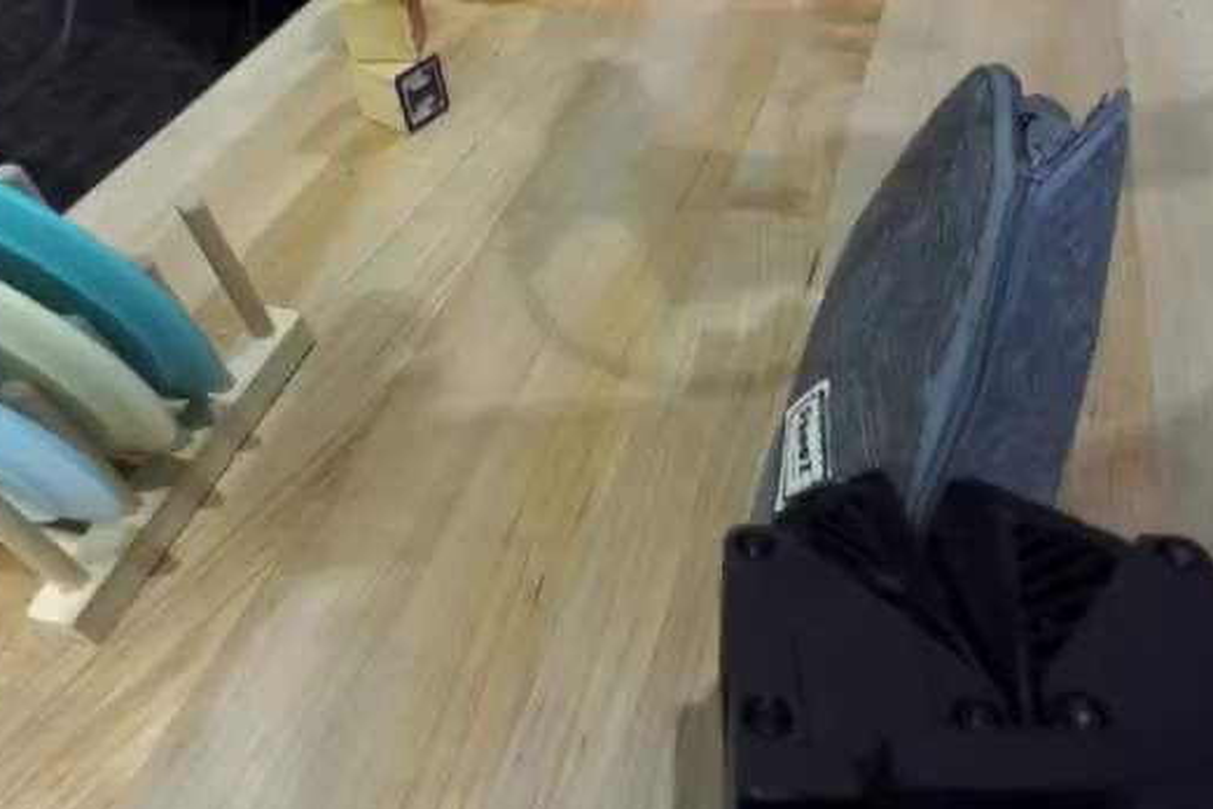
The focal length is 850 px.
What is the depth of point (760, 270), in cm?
35.4
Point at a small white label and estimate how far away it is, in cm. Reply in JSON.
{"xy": [809, 433], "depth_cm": 23.2}
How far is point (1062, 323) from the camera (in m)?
0.240
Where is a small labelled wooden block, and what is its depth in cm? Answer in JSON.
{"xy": [398, 90], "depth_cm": 38.8}
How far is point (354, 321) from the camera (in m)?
0.329
